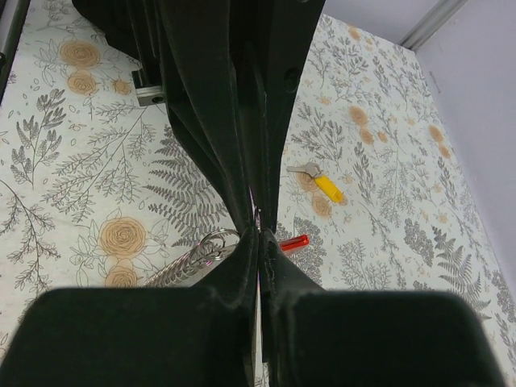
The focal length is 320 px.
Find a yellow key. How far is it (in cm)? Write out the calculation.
Location: (326, 185)
Opposite edges: (318, 177), (341, 200)
Size in the image = sqrt((341 - 318)^2 + (200 - 177)^2) = 33 px
True size ≈ 4.5 cm
Depth = focal length * true size / size in the image = 320 * 4.5 / 33 = 43.6 cm
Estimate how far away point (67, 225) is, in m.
0.271
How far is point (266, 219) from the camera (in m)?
0.156
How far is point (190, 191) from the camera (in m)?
0.334
